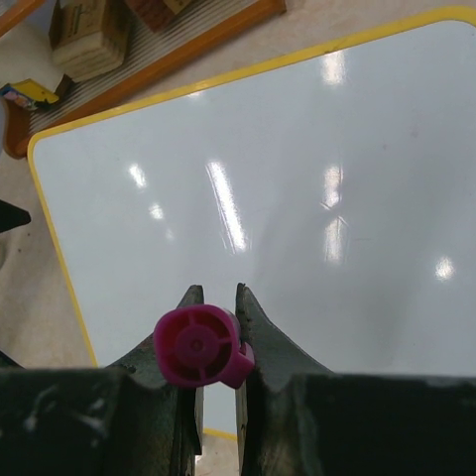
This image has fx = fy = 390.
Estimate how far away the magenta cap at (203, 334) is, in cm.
7.3
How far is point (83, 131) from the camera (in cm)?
29.7
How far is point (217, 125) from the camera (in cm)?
24.2
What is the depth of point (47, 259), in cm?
55.7
